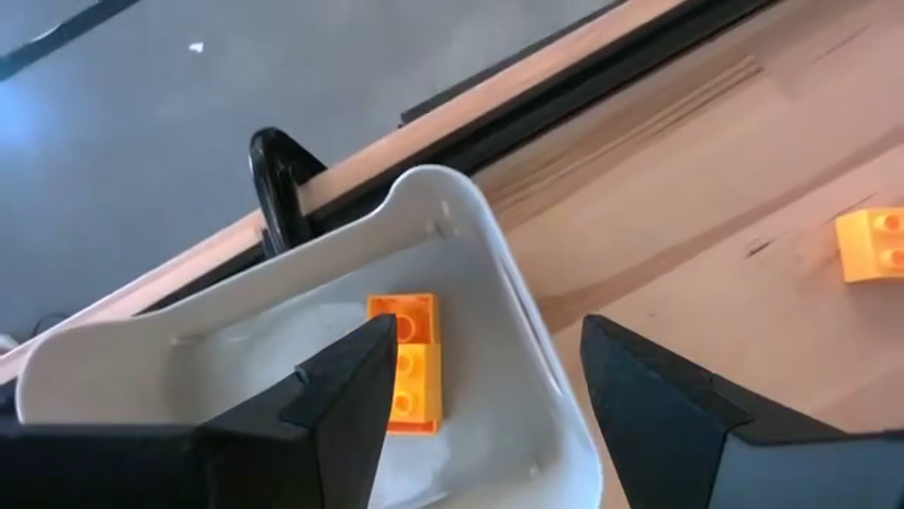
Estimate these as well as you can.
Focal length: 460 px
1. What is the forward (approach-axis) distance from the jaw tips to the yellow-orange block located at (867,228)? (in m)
0.104 meters.
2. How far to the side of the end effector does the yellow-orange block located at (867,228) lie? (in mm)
Right by 178 millimeters.
